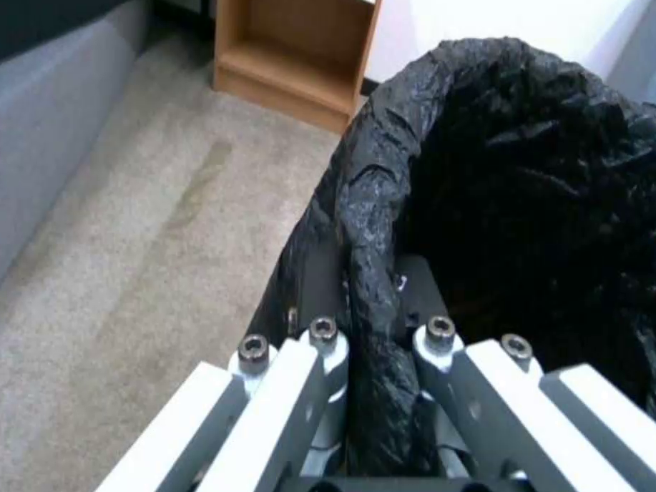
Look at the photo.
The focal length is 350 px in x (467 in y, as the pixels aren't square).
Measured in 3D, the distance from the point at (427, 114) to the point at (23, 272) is 567 mm.
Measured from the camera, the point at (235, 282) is 564 mm away.
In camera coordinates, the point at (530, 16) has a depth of 1111 mm.
